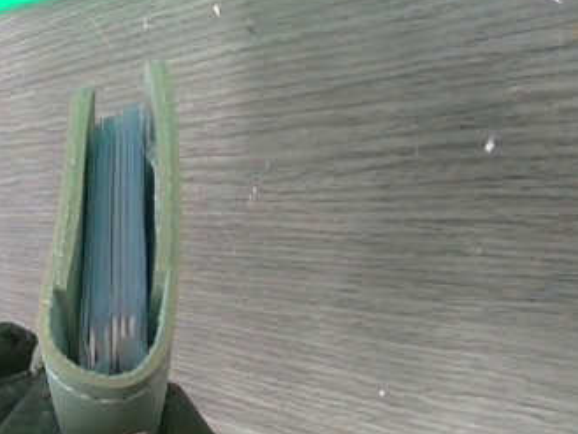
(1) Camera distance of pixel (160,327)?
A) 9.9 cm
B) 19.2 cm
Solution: A
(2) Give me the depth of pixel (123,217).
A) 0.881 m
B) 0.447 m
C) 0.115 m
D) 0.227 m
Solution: C
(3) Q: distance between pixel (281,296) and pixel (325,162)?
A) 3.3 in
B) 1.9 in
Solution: B
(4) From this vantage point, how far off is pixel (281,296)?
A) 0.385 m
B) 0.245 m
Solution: B
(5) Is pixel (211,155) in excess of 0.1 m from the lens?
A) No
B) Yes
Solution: B
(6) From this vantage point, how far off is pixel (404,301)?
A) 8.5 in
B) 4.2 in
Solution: A
